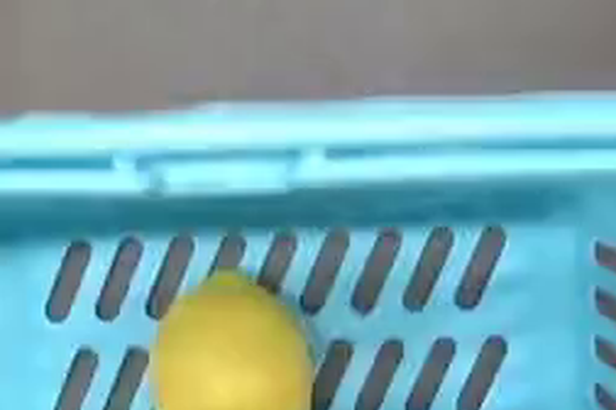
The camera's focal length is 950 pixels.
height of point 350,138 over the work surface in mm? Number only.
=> 181
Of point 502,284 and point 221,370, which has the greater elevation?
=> point 221,370
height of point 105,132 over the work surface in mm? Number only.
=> 180
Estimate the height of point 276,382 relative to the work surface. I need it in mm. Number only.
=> 54
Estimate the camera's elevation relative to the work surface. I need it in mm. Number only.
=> 398
